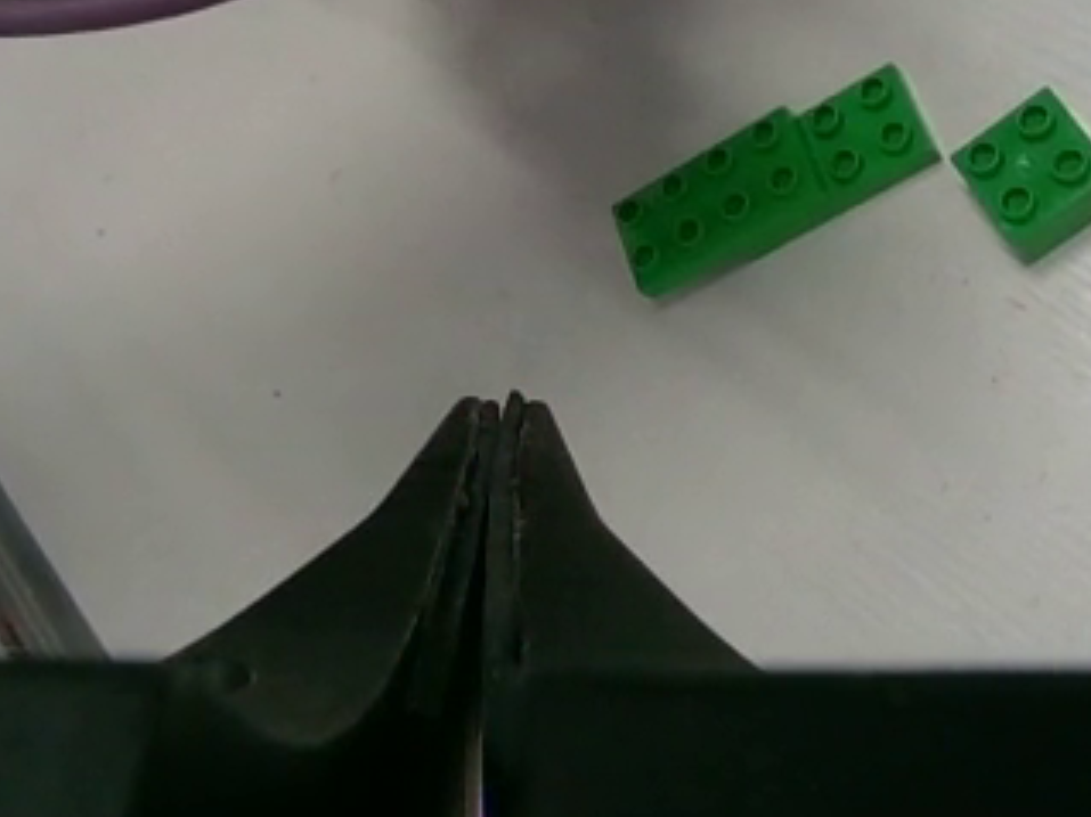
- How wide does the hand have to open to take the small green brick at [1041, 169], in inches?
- Looks like 1.3 inches.
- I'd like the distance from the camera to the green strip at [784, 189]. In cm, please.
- It's roughly 38.3 centimeters from the lens.
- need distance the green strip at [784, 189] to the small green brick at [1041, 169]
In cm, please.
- That's roughly 7.1 centimeters.
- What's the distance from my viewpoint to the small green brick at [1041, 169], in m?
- It's roughly 0.347 meters from the lens.
